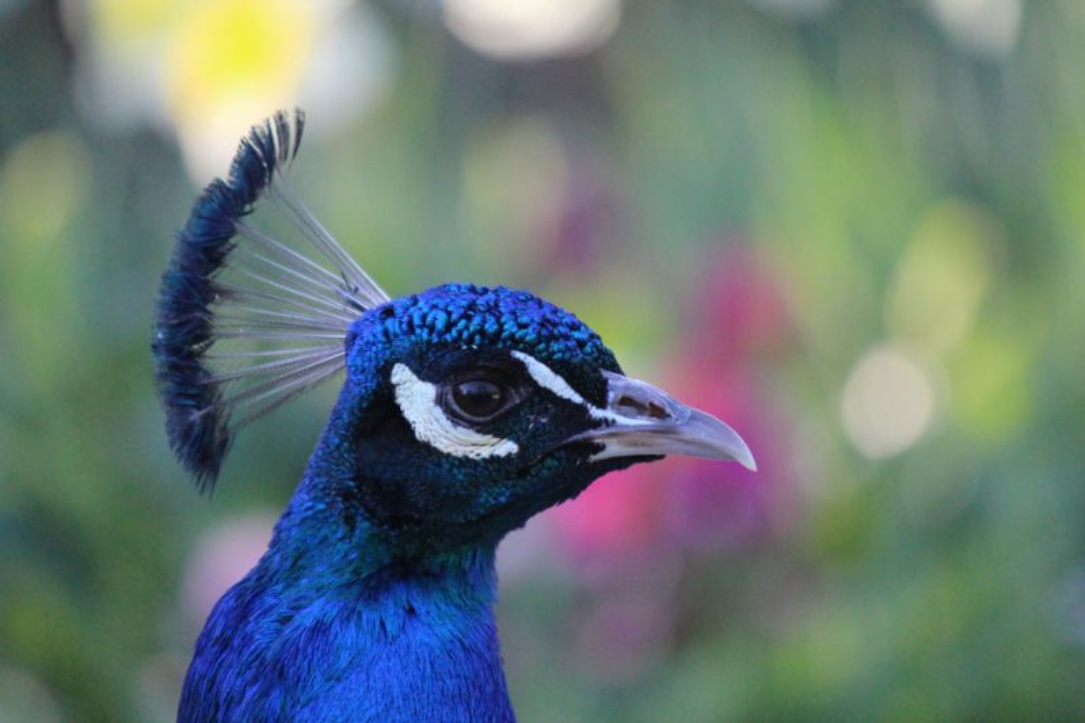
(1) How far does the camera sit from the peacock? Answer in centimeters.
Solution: 48.9 centimeters, roughly.
